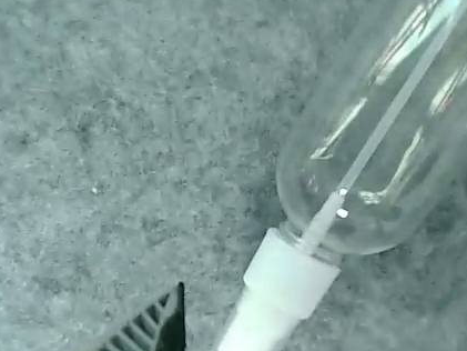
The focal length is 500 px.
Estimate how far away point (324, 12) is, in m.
0.16
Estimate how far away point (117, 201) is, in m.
0.18
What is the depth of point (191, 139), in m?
0.17
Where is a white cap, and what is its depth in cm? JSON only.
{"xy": [286, 281], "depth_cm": 14.5}
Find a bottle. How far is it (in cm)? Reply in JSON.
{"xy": [371, 158], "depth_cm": 16.5}
